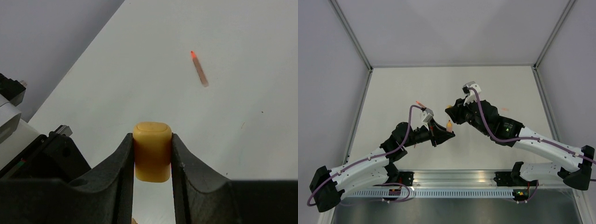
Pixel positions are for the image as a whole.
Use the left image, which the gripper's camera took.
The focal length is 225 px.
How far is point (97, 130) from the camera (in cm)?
55.3
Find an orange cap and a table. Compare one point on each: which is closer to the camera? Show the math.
Orange cap: at (152, 151), depth ≈ 13.3 cm
Table: at (271, 113), depth ≈ 42.4 cm
Depths: 13.3 < 42.4
Closer: orange cap
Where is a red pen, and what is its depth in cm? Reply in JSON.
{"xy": [199, 68], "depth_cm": 51.7}
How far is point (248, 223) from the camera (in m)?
0.033
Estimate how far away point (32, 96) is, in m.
0.696
